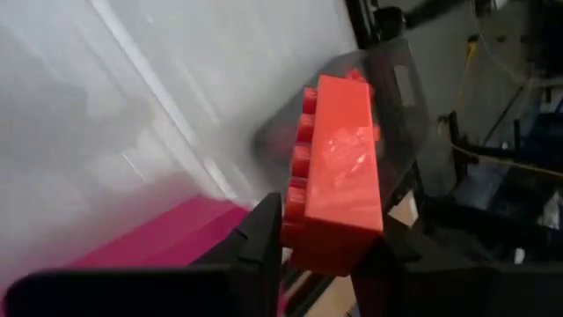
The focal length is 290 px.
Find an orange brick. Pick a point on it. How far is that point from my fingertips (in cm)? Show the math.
Where the fingertips would meet: at (309, 206), depth ≈ 10.9 cm
Orange brick: at (339, 176), depth ≈ 7.6 cm
Forward = object depth − fingertip depth = 7.6 − 10.9 = -3.3 cm
Right of the fingertips ≈ 0.5 cm
Down from the fingertips ≈ -1.4 cm
Distance = √(forward² + right² + down²) = √((-3.3)² + 0.5² + (-1.4)²) = 3.6 cm
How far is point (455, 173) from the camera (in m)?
2.52
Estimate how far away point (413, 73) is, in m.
0.32
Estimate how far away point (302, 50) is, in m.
0.32
